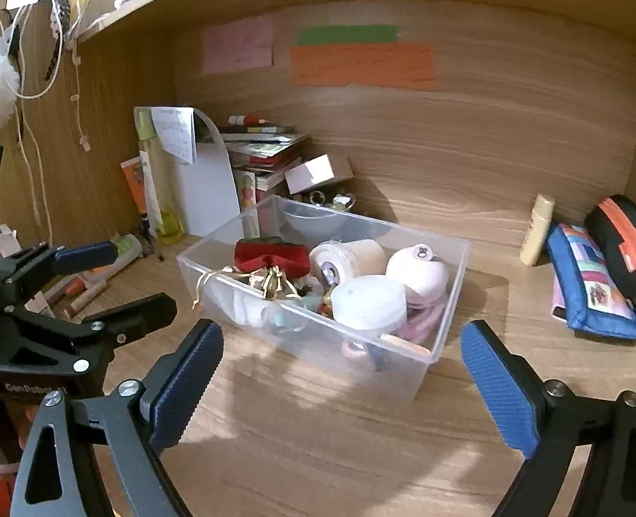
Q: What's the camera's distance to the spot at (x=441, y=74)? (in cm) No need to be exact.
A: 32 centimeters, roughly.
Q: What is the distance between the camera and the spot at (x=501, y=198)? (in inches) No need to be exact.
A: Somewhere near 15 inches.
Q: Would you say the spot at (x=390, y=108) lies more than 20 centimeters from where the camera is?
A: yes
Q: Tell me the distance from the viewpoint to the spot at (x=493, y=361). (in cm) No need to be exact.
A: The camera is 8 centimeters from the spot at (x=493, y=361).
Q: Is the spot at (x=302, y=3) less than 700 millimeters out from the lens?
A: yes
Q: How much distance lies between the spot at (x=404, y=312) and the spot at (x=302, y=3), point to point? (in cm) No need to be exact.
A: I'd say 42 centimeters.
